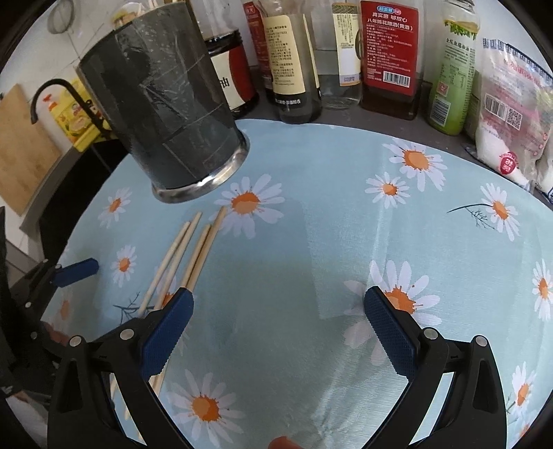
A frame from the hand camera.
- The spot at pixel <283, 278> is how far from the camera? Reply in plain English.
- 131 millimeters.
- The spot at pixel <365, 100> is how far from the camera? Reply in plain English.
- 207 millimeters.
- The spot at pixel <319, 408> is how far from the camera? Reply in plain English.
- 85 millimeters.
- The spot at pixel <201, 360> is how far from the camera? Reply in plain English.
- 110 millimeters.
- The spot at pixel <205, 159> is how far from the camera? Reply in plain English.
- 168 millimeters.
